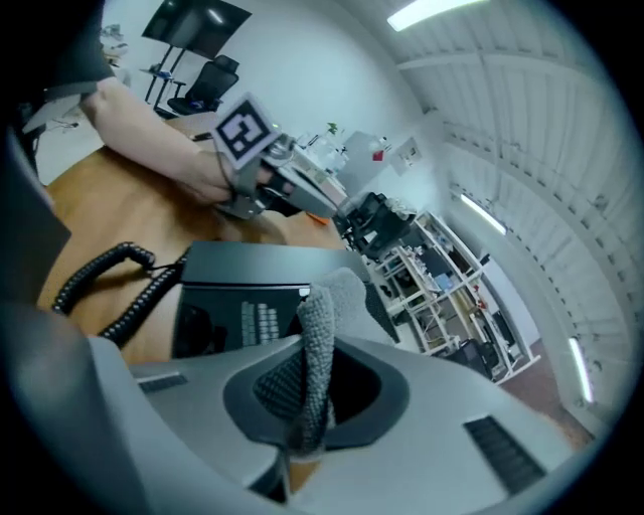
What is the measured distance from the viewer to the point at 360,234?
205.1 cm

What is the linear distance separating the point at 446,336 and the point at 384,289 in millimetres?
1467

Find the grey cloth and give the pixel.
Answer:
(324, 303)

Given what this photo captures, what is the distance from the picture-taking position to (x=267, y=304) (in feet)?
0.38

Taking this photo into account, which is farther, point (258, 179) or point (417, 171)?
point (417, 171)

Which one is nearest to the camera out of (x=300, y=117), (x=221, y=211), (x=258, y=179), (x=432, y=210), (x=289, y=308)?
(x=289, y=308)

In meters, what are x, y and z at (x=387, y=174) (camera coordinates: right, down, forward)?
(1.165, -1.419, 2.351)

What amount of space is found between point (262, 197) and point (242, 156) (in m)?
0.07

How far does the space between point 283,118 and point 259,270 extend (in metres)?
2.49

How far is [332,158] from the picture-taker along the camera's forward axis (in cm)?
131.9

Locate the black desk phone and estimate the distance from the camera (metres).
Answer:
(243, 275), 0.120 metres

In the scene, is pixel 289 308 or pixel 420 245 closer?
pixel 289 308

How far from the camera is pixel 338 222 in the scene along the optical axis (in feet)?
6.93

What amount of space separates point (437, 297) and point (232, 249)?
348.9cm

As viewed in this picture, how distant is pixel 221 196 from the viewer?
184 mm

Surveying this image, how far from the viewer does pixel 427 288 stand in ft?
6.91

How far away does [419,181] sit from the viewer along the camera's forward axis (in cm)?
251.9

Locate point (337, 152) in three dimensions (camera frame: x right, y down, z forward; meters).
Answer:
(0.156, -0.988, 1.286)

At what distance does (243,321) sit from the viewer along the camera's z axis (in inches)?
3.93
